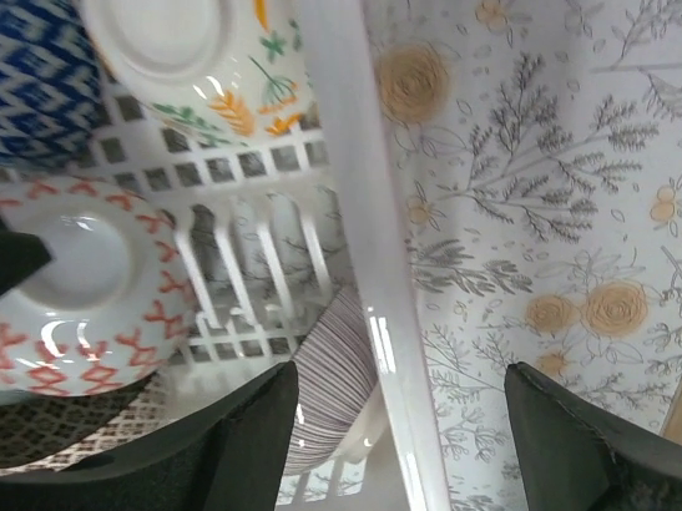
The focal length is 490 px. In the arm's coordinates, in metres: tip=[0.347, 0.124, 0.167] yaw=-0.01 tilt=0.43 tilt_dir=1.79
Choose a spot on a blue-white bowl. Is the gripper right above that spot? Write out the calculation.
Blue-white bowl: at (48, 61)
Where the gripper would land: (405, 344)
Offset right in the image ~ -0.189 m
Offset up in the image ~ 0.086 m
Image right, in the arm's axes = (cos(yaw), sin(yaw)) = (cos(-0.01), sin(-0.01)) = (1.000, -0.010)
Image up, in the arm's axes = (-sin(yaw), cos(yaw)) = (0.010, 1.000)
Move = offset right * image right + offset up * image up = -0.189 * (1.000, -0.010) + 0.086 * (0.010, 1.000) = (-0.188, 0.088) m
Target = tip + move = (0.347, 0.124) + (-0.188, 0.088) = (0.159, 0.212) m
Length of the move = sqrt((-0.188)**2 + 0.088**2) = 0.208 m
Lined up (within 0.02 m)? 0.208 >= 0.02, so no
